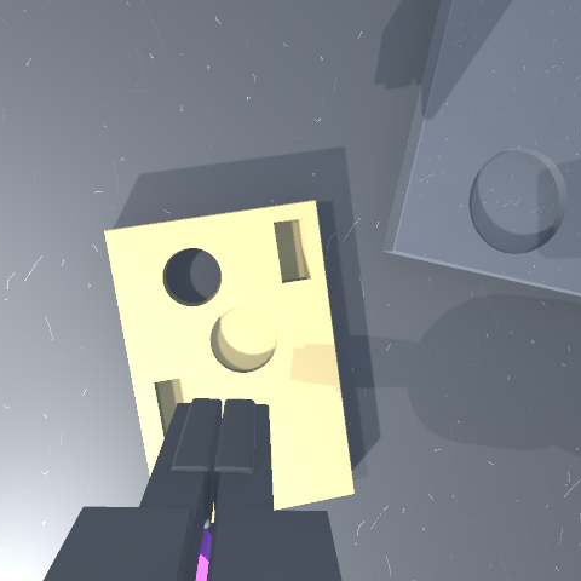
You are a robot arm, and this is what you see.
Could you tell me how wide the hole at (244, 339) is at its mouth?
About 3 cm
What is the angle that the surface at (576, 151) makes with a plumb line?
About 90 deg
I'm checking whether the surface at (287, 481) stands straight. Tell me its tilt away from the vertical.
About 90 deg
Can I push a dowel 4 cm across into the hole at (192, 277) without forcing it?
No
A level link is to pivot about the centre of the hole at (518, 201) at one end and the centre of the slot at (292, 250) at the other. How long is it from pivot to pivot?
About 11 cm
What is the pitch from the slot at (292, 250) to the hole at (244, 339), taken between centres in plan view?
About 5 cm
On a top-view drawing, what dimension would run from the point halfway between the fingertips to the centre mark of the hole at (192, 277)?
About 5 cm
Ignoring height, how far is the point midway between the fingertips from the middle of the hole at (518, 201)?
About 16 cm
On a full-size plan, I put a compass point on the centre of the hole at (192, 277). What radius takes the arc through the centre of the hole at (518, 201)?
About 16 cm
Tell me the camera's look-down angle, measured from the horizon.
About 78 deg
